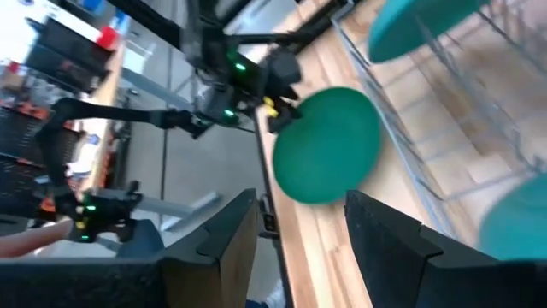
In the comparison between the surface at 170,24 and the surface at 516,154, the closer to the camera is the surface at 516,154.
Going straight from the surface at 241,79 to the surface at 170,24 covers 29.5 cm.
The surface at 83,57 has a depth from the camera of 206.3 cm.
The distance between the lens and the surface at 219,154 is 235.4 cm.
The surface at 282,126 sits 54.0 cm from the camera.
Checking the surface at 241,79 against the surface at 377,269, the one with less depth is the surface at 377,269.
The vector from the surface at 219,154 to the surface at 282,126 has a length of 188.3 cm.
